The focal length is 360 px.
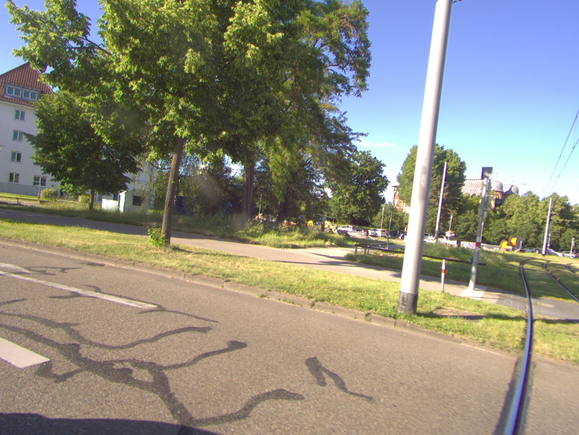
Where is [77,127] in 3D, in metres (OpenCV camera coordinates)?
(-11.80, -4.83, 19.82)

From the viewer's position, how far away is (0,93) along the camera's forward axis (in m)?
46.0

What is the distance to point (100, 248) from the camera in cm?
961

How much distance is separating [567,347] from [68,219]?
19867 mm

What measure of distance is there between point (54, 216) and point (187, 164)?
29.9ft

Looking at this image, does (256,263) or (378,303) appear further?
(256,263)

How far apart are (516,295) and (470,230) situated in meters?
72.7

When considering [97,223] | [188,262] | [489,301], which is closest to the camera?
[188,262]

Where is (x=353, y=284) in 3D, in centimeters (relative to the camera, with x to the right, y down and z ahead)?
(156, 158, 871)

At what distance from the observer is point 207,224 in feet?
64.8

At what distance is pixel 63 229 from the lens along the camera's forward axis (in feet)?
44.1

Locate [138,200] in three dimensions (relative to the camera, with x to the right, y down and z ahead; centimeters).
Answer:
(-1340, -144, 3159)

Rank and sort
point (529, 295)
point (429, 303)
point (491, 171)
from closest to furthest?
point (429, 303)
point (491, 171)
point (529, 295)

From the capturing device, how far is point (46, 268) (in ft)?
23.1

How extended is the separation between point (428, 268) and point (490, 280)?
227 centimetres

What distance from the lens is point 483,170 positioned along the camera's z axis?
11.7m

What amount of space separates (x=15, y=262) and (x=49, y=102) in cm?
1604

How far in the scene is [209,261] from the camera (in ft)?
32.8

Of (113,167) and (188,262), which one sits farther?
(113,167)

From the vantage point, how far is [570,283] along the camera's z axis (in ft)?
61.0

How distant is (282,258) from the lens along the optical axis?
1345cm

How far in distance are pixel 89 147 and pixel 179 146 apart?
11744mm
